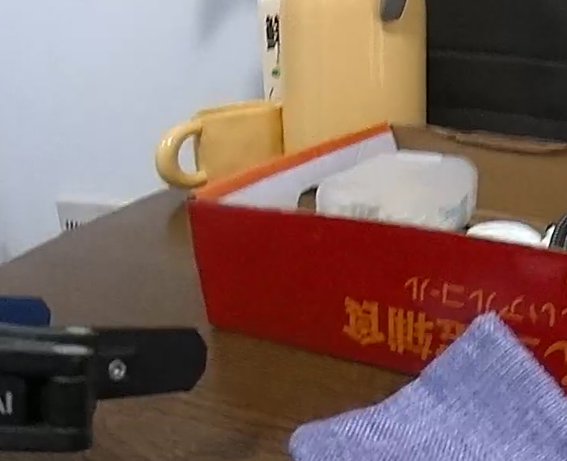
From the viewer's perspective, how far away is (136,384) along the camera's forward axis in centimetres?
14.3

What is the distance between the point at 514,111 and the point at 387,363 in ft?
1.336

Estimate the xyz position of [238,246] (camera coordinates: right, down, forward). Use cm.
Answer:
(-2.1, 0.7, 27.2)

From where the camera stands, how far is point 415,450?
19.0 centimetres

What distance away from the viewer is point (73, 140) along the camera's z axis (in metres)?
1.241

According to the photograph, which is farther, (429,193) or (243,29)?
(243,29)

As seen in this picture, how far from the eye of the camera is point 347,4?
48.6 cm

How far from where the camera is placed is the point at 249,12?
0.864 m

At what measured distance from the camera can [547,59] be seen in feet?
1.715

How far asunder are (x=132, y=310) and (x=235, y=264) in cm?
9.9

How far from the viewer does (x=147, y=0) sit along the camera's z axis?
98.9 cm

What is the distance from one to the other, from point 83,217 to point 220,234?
1.112m

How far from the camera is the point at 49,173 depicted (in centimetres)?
134.7

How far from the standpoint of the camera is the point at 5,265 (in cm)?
46.8

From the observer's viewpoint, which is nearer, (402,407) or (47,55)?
(402,407)

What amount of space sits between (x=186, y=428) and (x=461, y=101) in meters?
0.483

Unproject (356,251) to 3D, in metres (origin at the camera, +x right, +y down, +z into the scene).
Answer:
(0.029, 0.009, 0.233)

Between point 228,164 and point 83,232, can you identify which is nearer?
point 83,232

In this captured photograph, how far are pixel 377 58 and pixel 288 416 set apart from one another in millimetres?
363

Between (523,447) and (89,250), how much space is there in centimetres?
38.6

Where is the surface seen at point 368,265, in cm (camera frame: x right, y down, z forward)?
(3.4, 1.4, 23.2)

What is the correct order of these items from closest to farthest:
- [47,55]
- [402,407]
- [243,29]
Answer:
[402,407] < [243,29] < [47,55]

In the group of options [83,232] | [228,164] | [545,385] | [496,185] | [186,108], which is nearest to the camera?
[545,385]
